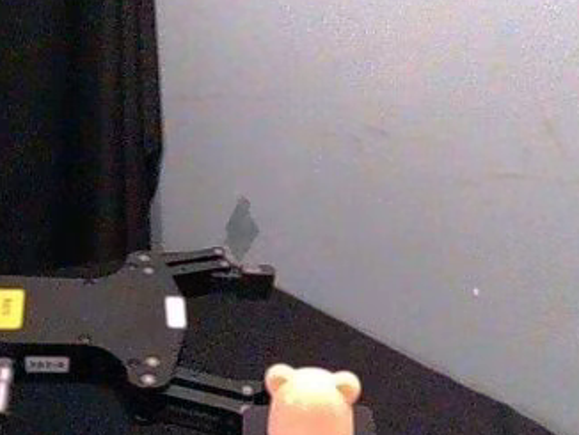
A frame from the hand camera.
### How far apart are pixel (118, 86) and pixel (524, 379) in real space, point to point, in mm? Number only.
622

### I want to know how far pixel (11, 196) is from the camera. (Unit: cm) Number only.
89.3

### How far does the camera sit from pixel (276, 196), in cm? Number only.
73.4

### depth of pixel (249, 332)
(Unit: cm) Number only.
63.3

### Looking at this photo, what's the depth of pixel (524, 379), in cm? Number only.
50.6

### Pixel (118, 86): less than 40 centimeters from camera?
No.

